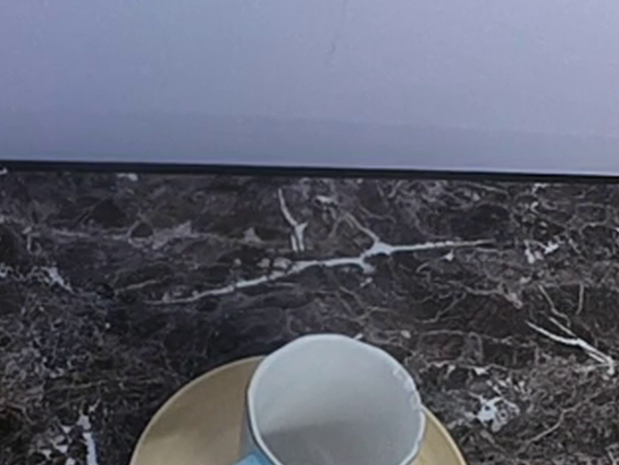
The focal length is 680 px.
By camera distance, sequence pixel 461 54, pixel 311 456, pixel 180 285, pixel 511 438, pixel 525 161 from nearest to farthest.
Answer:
pixel 311 456 < pixel 511 438 < pixel 180 285 < pixel 461 54 < pixel 525 161

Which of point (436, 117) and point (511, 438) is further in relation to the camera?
point (436, 117)

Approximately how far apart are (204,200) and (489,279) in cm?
24.1

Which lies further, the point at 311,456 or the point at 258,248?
the point at 258,248

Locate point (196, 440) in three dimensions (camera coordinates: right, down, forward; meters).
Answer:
(-0.064, 0.121, 0.378)

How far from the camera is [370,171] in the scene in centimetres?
61.7

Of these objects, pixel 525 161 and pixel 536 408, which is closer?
pixel 536 408

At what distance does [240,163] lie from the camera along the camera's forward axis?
1.988ft

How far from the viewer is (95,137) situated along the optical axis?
0.560m

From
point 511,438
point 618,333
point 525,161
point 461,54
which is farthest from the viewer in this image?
point 525,161

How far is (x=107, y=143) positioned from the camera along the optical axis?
0.566 meters

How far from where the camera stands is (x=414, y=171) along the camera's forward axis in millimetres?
630

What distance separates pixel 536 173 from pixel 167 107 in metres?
0.370

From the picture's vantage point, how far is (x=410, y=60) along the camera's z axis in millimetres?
558

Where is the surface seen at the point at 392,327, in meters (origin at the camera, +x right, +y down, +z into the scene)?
(0.061, 0.069, 0.491)

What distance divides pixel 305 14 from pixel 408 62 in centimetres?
10.3

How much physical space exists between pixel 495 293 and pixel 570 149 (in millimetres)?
226

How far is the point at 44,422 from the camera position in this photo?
38.6 centimetres

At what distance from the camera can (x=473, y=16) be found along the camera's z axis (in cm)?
53.6

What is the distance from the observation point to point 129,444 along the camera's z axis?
389 millimetres

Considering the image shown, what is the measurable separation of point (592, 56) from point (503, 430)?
0.357m

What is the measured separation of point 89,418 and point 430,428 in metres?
0.209

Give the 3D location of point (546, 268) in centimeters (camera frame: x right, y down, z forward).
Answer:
(20.5, 3.2, 56.3)
